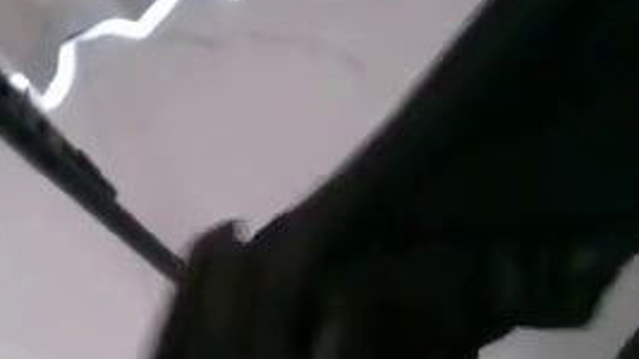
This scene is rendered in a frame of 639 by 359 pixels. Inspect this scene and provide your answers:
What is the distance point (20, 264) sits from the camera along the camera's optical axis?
1257 millimetres

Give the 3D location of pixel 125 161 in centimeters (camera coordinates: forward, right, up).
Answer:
(130.8, -33.3, 3.0)

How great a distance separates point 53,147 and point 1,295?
2.435ft

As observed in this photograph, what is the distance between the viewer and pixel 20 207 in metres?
1.32

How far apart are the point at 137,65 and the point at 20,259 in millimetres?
408

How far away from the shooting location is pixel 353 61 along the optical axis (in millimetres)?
1279

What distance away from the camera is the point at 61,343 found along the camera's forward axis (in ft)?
3.80

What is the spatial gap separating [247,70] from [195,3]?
20.5cm

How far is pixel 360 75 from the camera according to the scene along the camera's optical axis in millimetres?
1261

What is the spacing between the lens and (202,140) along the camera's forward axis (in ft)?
4.22

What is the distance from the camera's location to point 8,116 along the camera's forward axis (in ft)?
1.82

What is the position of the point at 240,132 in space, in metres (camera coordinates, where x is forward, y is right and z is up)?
(1.270, -0.132, 0.073)

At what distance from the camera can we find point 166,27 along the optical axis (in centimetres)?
143.3

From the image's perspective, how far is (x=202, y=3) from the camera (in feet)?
4.71

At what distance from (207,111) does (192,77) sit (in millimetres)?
84

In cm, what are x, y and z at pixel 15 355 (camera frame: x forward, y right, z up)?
(116.8, -48.5, -27.9)
